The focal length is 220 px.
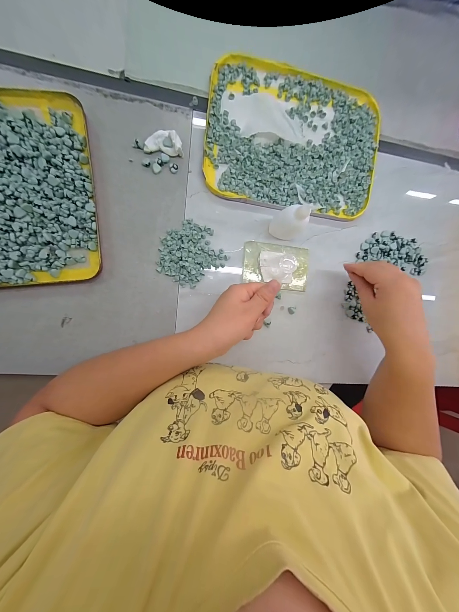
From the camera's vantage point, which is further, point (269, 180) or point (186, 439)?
point (269, 180)

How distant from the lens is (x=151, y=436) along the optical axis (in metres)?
0.201

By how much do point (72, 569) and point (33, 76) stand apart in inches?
19.90

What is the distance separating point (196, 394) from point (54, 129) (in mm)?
374

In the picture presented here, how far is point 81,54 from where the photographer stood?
0.298m

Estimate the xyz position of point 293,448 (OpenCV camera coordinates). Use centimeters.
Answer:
(6.0, 13.3, 20.2)

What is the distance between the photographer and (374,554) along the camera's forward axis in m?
0.155

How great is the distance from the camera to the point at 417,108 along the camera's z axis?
384mm

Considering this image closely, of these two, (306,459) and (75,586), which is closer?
(75,586)

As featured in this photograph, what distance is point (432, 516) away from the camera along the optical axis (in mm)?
184

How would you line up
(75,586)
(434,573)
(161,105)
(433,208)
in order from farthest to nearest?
(433,208) → (161,105) → (434,573) → (75,586)

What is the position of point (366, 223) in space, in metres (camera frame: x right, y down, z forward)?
(0.236, -0.142, 0.374)

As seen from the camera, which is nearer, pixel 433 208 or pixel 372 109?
pixel 372 109

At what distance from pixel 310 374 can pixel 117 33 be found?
1.904 ft

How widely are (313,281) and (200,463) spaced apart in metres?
0.297

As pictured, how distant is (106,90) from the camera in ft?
0.983

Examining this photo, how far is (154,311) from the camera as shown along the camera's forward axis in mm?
323

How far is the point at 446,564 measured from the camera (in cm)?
15.8

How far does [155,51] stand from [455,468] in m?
1.739

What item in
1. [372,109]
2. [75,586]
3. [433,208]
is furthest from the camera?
[433,208]

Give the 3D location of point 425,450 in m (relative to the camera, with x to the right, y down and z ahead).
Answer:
(0.257, 0.190, 0.286)

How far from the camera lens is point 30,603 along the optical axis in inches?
4.78

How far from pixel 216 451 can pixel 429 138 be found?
0.593 meters
